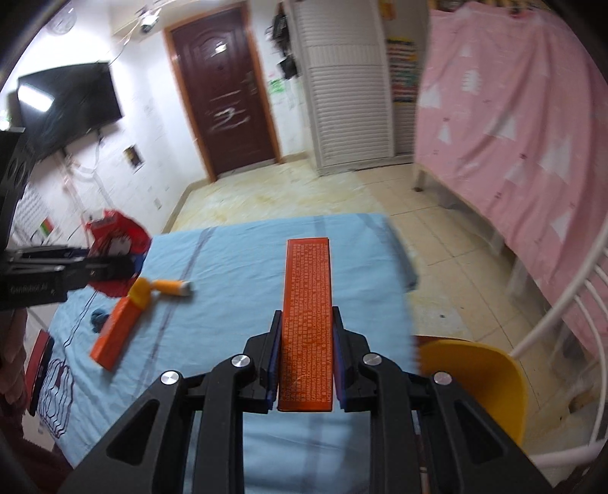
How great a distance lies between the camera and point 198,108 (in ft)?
6.341

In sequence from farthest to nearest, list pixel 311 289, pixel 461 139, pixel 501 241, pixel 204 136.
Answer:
pixel 204 136 → pixel 461 139 → pixel 501 241 → pixel 311 289

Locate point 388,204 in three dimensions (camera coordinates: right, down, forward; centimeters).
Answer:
(61.2, -40.5, 161.7)

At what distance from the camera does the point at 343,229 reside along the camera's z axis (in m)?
0.273

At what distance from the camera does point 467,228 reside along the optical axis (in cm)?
129.4

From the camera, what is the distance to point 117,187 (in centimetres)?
117.5

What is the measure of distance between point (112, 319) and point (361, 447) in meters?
0.276

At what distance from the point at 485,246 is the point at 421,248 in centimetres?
47.6

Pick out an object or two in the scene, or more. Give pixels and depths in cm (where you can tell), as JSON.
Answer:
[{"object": "dark brown door", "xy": [227, 99], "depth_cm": 195.1}, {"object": "blue cloth", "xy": [236, 266], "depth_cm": 26.0}, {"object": "white slatted cabinet", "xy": [350, 87], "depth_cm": 155.8}, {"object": "pink patterned sheet", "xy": [512, 113]}, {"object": "wall-mounted television", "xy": [72, 102]}, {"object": "yellow cap", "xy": [140, 294], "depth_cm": 22.2}]

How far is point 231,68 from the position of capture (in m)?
1.712

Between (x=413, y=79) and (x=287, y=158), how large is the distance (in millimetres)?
1669

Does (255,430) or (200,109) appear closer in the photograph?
(255,430)

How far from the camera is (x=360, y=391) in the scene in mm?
68

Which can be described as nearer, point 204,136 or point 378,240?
point 378,240

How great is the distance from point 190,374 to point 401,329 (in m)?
0.184

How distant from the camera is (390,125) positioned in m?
1.830

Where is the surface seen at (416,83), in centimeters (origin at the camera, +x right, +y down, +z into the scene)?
(106.8, -168.6, 157.1)

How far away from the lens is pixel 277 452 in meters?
0.115
